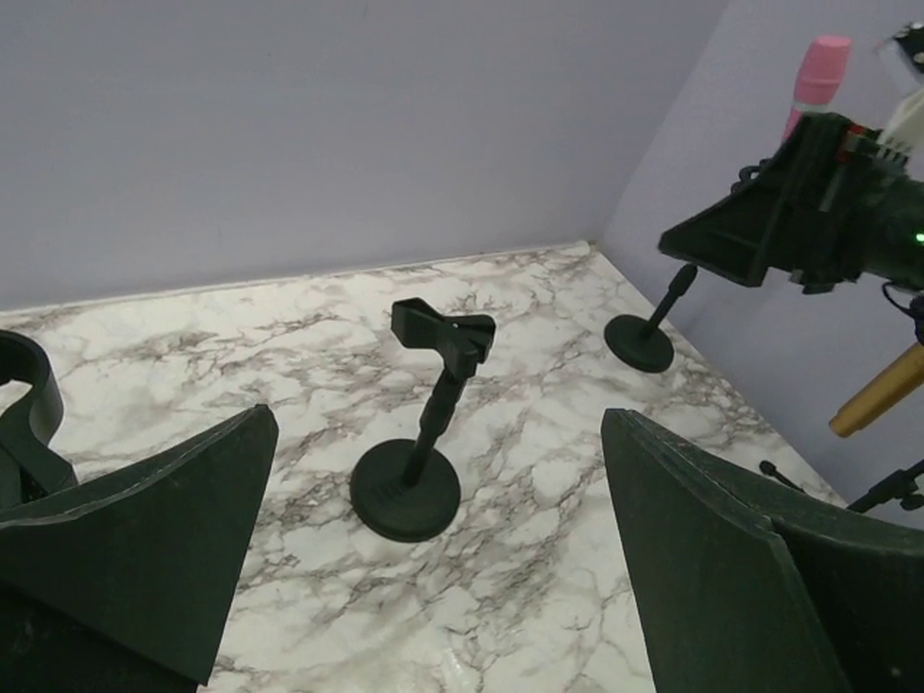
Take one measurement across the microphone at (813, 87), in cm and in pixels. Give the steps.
Actual size ≈ 4.1 cm
Opposite edges: (796, 81), (833, 95)
Size in pixels = √((833 - 796)² + (95 - 81)²) = 40 px
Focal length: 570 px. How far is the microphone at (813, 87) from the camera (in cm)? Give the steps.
Depth = focal length · actual size / size in pixels = 570 · 4.1 / 40 = 58.4 cm
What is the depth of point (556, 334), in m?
0.812
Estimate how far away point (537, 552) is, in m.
0.559
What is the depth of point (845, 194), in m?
0.317
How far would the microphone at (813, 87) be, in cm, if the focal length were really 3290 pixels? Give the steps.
Depth = focal length · actual size / size in pixels = 3290 · 4.1 / 40 = 337.2 cm
